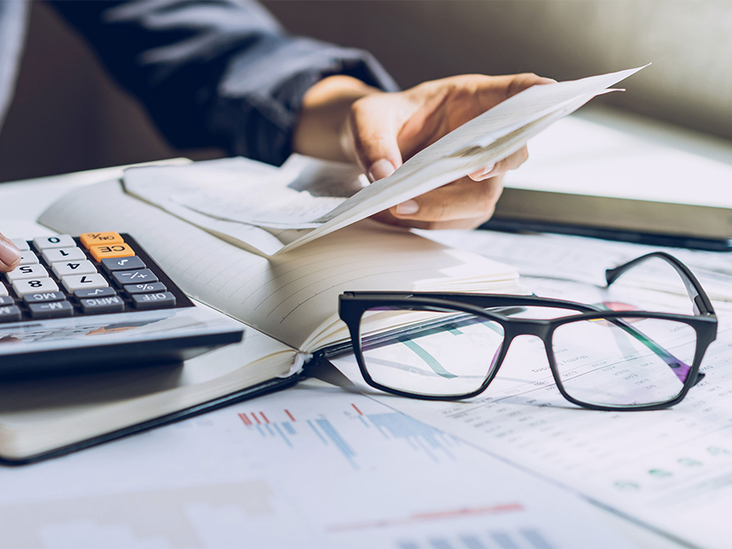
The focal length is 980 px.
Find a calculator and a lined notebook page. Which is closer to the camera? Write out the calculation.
Calculator: at (46, 309), depth ≈ 34.5 cm
Lined notebook page: at (280, 277), depth ≈ 39.7 cm
Compare the depths: 34.5 < 39.7
Closer: calculator
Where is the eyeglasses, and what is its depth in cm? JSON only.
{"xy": [569, 344], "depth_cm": 39.7}
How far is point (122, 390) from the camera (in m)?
0.330
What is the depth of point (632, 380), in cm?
36.7
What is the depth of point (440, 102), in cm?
54.2
